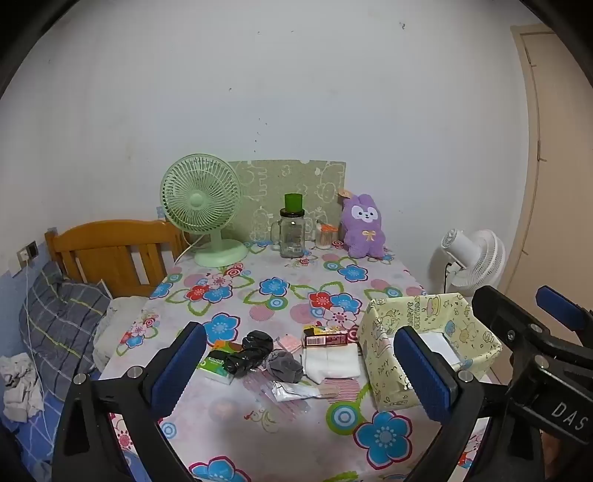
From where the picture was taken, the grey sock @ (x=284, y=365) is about 29.0 centimeters away.
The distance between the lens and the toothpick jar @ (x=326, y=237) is 73.2 centimeters.
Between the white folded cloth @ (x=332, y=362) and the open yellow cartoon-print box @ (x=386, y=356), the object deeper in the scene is the white folded cloth.
